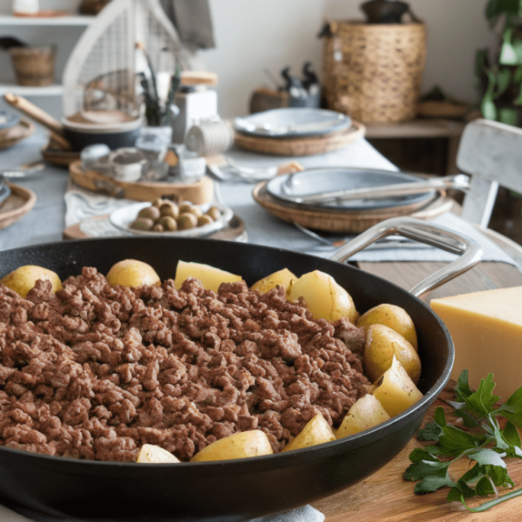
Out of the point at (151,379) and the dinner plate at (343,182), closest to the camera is the point at (151,379).
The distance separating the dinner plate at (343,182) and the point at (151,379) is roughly 85 centimetres.
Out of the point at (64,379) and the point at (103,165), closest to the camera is the point at (64,379).
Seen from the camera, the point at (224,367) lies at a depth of 105 centimetres.
